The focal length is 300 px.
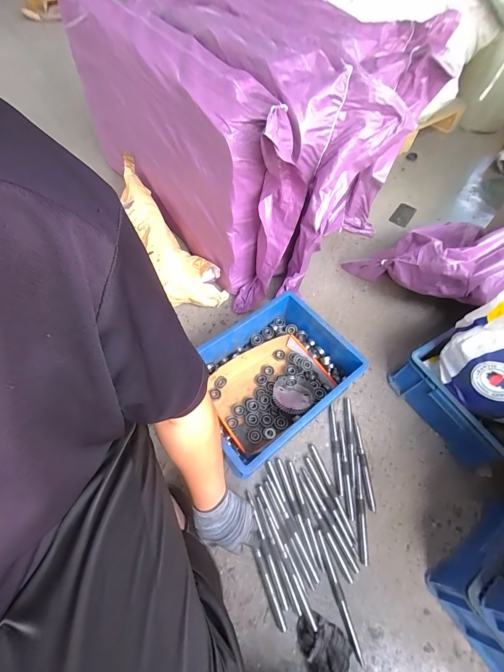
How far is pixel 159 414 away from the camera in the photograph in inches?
12.78

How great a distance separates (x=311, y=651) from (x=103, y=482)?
1.839 feet

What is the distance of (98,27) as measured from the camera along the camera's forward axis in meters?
0.804

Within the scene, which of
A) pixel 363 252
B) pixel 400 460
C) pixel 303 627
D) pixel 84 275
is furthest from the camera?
pixel 363 252

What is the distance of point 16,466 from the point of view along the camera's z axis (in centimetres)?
18.2

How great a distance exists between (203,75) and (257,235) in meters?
0.355

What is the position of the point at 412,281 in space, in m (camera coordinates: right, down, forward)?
(0.471, -0.160, 0.887)

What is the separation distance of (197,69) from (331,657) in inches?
47.28

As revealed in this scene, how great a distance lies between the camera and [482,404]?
2.149ft

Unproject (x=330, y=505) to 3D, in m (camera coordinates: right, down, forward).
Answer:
(0.179, 0.386, 0.689)

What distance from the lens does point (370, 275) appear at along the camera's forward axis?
102.0 cm

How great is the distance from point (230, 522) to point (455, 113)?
215.3 centimetres

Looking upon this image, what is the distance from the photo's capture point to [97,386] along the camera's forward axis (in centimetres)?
19.6

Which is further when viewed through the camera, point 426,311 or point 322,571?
point 426,311

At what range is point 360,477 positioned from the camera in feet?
2.366

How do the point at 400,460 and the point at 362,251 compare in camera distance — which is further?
the point at 362,251

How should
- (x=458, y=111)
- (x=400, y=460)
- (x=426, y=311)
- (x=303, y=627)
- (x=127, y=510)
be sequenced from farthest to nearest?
1. (x=458, y=111)
2. (x=426, y=311)
3. (x=400, y=460)
4. (x=303, y=627)
5. (x=127, y=510)

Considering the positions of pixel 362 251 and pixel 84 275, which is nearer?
pixel 84 275

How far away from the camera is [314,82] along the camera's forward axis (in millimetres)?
661

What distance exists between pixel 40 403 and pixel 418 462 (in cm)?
84.0

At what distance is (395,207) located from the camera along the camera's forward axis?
50.08 inches

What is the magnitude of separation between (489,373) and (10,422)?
0.784 metres

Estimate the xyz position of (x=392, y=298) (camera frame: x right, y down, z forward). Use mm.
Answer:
(478, -128, 1029)
